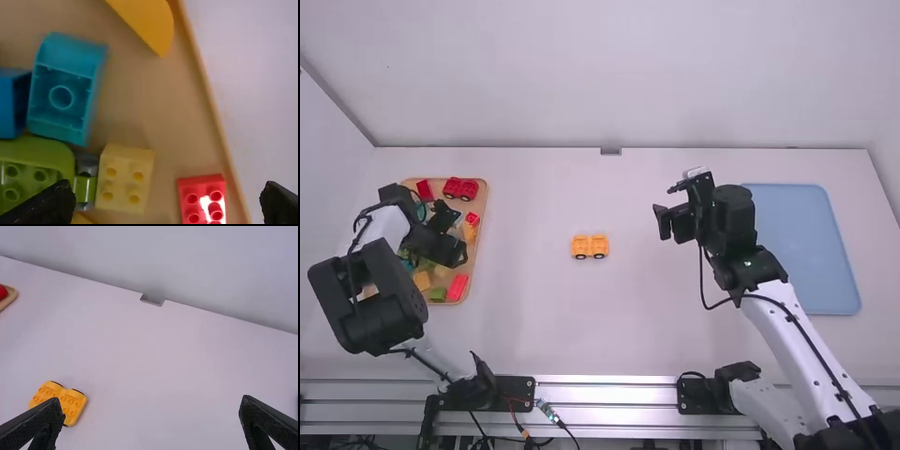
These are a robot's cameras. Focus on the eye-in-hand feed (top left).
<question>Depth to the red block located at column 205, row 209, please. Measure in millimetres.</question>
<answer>158 millimetres</answer>
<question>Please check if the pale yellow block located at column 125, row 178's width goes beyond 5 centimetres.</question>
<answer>no</answer>
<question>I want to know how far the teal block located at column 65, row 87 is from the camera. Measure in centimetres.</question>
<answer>11.9 centimetres</answer>
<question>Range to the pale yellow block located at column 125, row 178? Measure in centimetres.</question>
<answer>13.8 centimetres</answer>
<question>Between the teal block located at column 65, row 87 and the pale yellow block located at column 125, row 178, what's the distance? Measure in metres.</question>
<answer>0.063 metres</answer>
